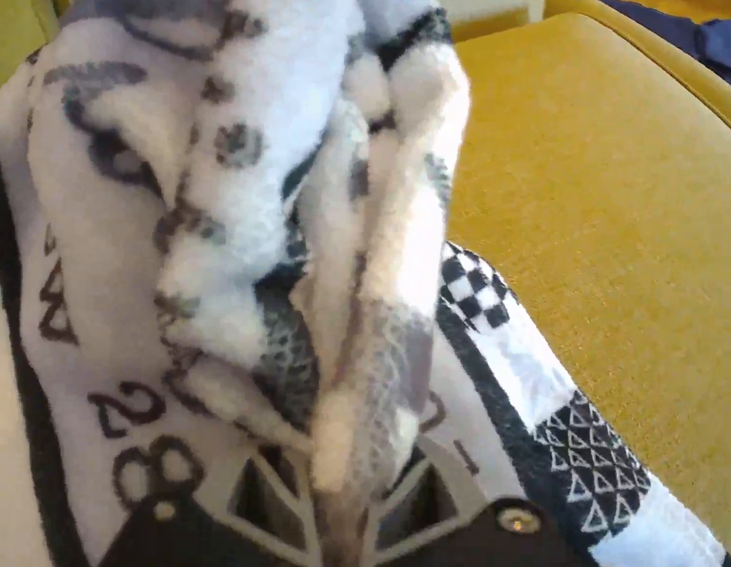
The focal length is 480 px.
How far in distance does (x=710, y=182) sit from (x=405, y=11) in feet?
1.218

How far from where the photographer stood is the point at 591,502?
17.6 cm

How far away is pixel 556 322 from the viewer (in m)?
0.287

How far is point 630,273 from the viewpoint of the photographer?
31.1cm

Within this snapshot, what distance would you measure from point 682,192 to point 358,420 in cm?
38.5

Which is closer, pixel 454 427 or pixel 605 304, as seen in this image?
pixel 454 427

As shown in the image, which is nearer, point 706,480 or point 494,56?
point 706,480

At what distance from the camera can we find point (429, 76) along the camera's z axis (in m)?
0.116

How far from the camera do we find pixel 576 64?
0.466 m

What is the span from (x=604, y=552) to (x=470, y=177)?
0.858 ft

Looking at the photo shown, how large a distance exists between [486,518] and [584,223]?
302mm

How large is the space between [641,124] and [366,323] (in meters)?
0.431

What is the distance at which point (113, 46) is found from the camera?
0.089 metres

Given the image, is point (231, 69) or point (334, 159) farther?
point (334, 159)

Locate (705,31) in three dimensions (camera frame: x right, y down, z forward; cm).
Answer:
(156.9, -115.3, 196.4)

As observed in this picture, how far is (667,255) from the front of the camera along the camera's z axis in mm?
322

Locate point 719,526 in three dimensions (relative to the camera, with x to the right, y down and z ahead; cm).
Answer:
(18.9, 12.8, 22.5)

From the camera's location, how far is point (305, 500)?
8.2cm

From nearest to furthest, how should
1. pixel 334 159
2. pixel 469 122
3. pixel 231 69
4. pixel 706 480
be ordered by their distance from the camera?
pixel 231 69 → pixel 334 159 → pixel 706 480 → pixel 469 122

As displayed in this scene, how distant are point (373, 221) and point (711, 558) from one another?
20.8 centimetres

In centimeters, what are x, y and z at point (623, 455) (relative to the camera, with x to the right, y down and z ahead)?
(11.4, 7.5, 20.2)

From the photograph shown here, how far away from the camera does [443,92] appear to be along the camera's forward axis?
114mm

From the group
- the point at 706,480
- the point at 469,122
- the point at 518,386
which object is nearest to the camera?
the point at 518,386
